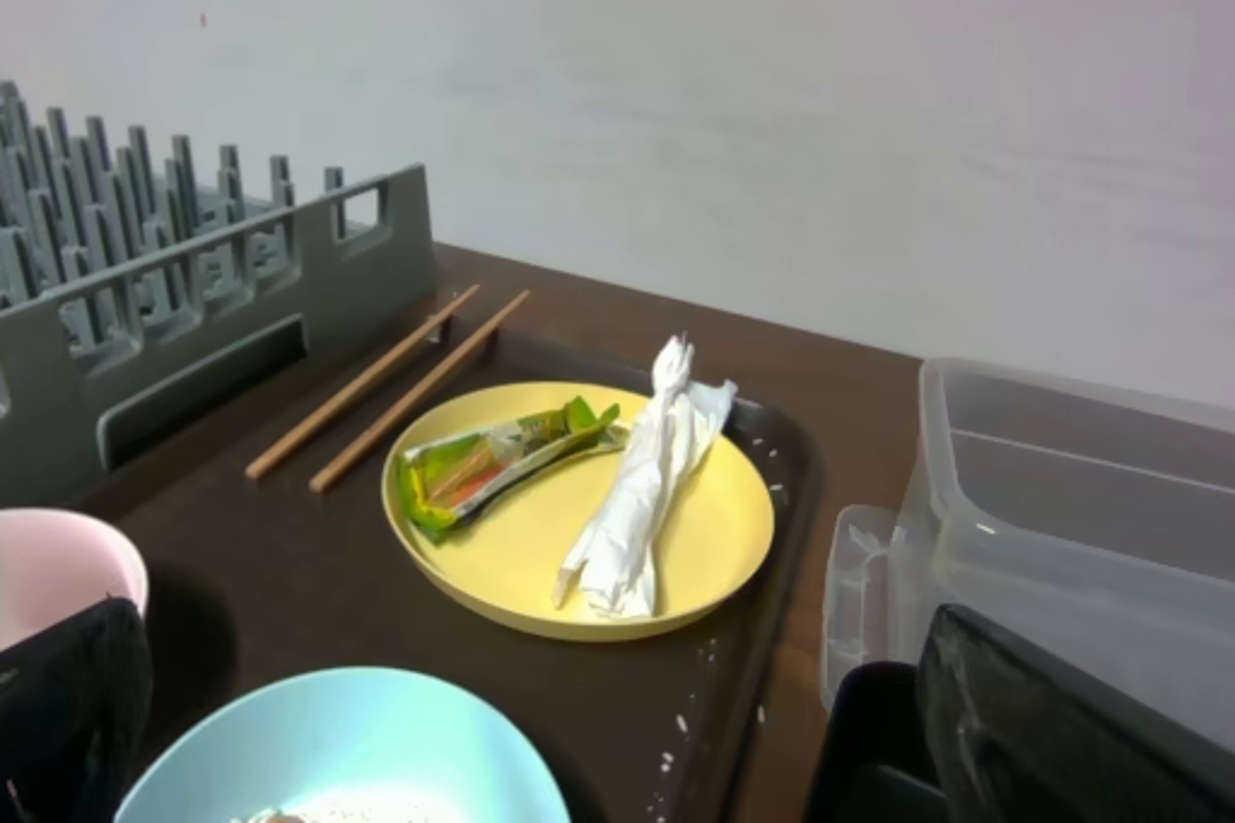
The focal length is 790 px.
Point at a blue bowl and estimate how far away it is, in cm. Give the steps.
Location: (363, 727)
Edge pixels: (172, 745), (531, 745)
Size in pixels = 531 − 172 = 359 px
Physical size ≈ 10.0 cm
Depth = focal length × physical size ÷ size in pixels = 790 × 10.0 ÷ 359 = 22.0 cm
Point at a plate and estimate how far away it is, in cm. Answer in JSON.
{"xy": [495, 561], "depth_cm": 34.8}
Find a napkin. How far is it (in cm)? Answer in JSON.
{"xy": [679, 425], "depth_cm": 40.9}
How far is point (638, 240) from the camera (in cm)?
62.9
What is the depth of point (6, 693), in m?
0.071
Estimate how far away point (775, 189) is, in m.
0.565
